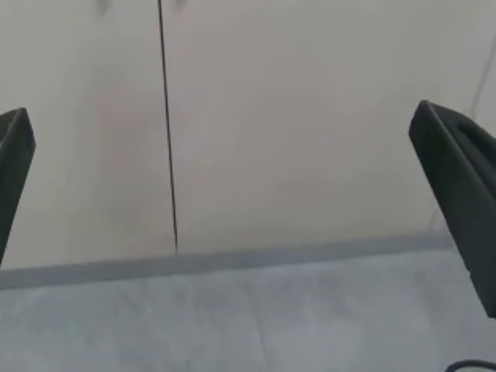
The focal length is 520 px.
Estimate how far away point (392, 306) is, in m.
0.874
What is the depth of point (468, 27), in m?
0.620
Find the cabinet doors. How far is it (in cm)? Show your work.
Pixel: (316, 43)
Edge pixels: (168, 53), (490, 53)
Apparent size = 490 − 168 = 322 px
Actual size ≈ 41.0 cm
Distance from the camera = focal length × actual size / apparent size = 520 × 41.0 / 322 = 66.2 cm
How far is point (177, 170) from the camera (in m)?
0.719
